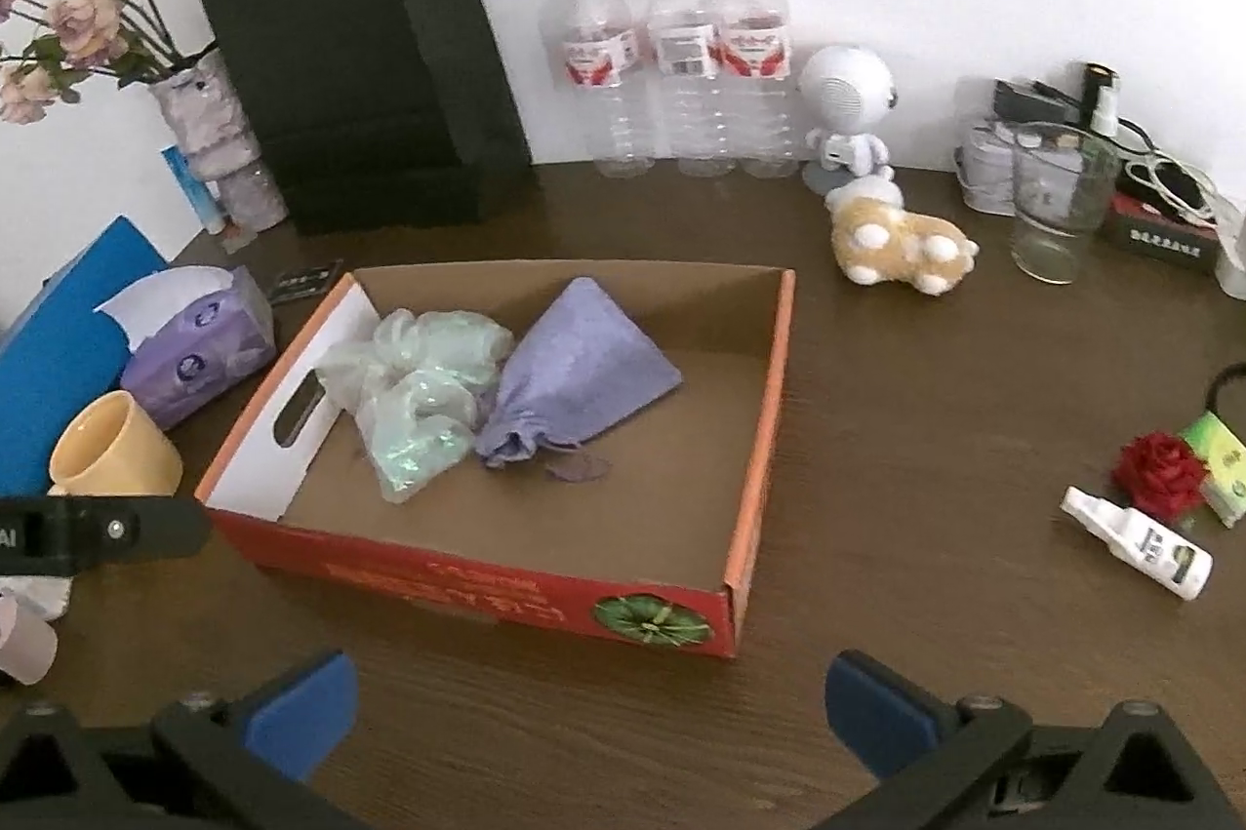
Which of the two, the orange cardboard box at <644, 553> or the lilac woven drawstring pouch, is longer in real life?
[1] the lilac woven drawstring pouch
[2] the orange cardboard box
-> 2
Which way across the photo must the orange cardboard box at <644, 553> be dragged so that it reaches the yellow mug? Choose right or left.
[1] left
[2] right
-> 1
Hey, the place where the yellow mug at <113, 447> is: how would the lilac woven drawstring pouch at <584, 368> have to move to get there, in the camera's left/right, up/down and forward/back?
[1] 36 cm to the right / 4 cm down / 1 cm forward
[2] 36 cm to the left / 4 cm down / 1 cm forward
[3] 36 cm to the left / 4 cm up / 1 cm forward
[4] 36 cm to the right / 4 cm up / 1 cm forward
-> 2
